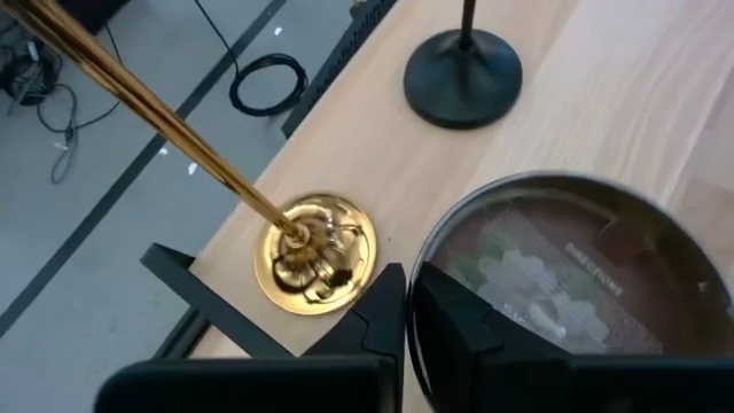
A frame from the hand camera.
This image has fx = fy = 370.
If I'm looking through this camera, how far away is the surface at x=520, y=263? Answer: 0.114 meters, roughly.
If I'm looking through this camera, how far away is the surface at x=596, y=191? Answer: 0.112 meters, roughly.
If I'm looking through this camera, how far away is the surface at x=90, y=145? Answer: 1.634 meters, roughly.
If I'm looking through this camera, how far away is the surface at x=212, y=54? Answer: 1.681 meters, roughly.
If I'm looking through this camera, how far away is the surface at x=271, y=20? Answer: 1.694 meters, roughly.
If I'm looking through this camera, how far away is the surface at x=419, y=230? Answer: 0.195 meters, roughly.
